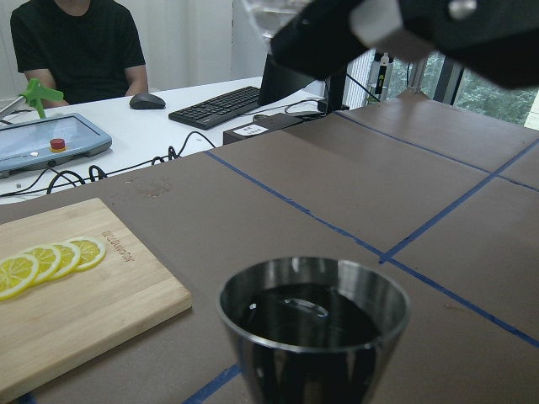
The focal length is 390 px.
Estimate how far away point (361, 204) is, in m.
0.618
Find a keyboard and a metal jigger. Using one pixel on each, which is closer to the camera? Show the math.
Keyboard: at (221, 104), depth ≈ 125.0 cm
Metal jigger: at (312, 374), depth ≈ 8.6 cm
Compare the depths: 8.6 < 125.0
Closer to the camera: metal jigger
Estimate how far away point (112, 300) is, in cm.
38.2
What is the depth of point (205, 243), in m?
0.501
